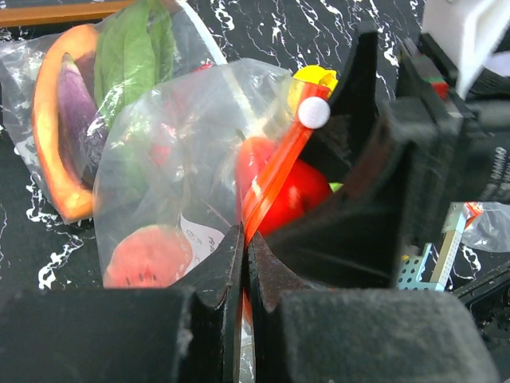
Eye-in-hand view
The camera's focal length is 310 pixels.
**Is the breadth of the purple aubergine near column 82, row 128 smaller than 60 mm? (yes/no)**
Yes

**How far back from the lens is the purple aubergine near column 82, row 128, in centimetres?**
Its depth is about 32.4 cm.

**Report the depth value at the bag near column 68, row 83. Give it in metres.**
That's 0.336 m.

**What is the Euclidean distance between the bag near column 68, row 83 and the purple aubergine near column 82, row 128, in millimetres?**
About 57 mm apart.

